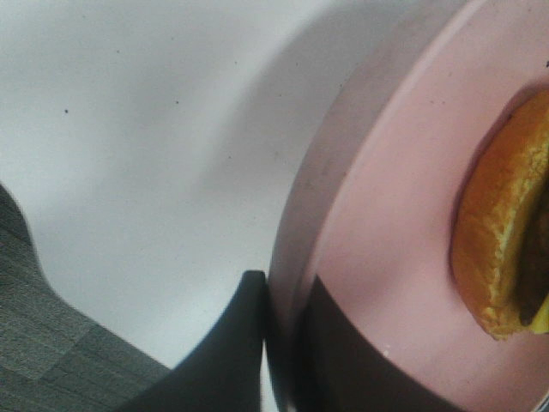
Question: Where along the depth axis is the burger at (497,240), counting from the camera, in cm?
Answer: 15.1

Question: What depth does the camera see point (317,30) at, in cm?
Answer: 20.4

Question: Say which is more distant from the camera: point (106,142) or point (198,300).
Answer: point (198,300)

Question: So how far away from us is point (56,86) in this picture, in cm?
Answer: 15.6

